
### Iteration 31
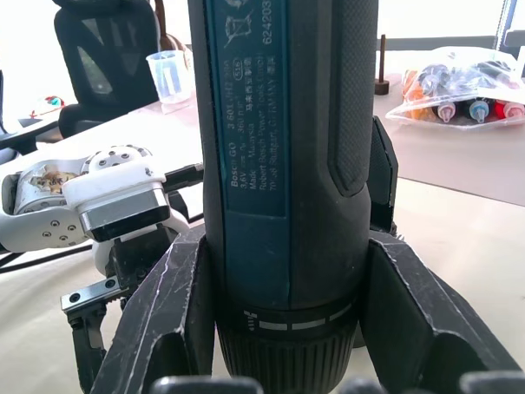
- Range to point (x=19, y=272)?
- 320 millimeters
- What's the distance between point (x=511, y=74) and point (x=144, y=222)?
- 516 millimeters
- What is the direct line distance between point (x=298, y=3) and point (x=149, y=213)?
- 138 millimeters
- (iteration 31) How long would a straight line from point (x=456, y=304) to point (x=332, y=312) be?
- 25 millimeters
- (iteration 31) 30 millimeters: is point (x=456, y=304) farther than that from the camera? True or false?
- True

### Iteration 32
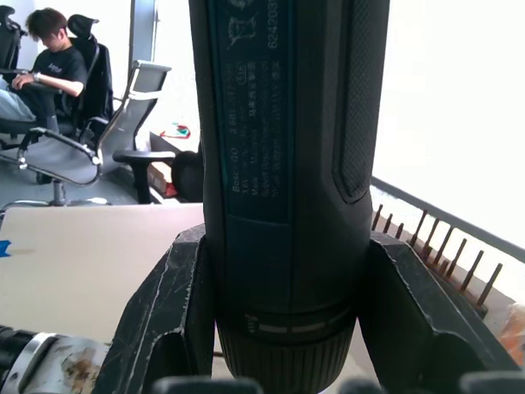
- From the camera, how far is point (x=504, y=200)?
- 759 millimeters
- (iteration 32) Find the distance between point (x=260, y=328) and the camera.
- 77 millimeters
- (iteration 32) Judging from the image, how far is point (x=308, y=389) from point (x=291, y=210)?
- 53 millimeters
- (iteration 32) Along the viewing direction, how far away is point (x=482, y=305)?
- 579 millimeters
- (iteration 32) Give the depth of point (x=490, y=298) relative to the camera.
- 601 millimeters
